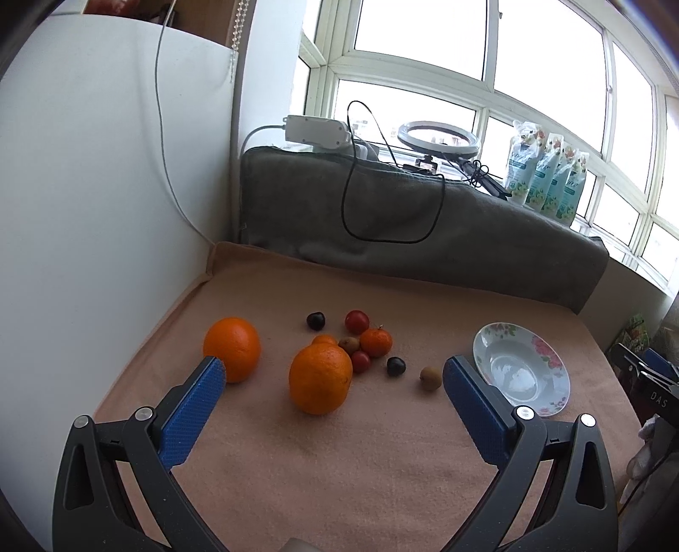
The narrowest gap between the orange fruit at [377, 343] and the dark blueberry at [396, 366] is 11 millimetres.
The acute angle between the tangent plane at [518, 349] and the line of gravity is 63 deg.
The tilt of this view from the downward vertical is 58 deg.
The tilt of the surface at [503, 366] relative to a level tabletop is 5 deg.
